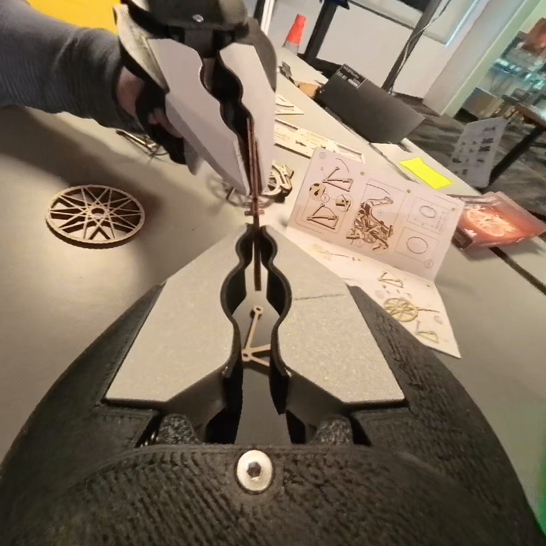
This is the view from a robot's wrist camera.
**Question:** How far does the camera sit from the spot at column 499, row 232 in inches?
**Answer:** 17.2 in.

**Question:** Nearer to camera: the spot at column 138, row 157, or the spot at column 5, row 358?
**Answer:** The spot at column 5, row 358.

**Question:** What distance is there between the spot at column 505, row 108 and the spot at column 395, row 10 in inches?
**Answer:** 112.0 in.

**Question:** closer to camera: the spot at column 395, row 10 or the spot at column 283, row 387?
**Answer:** The spot at column 283, row 387.

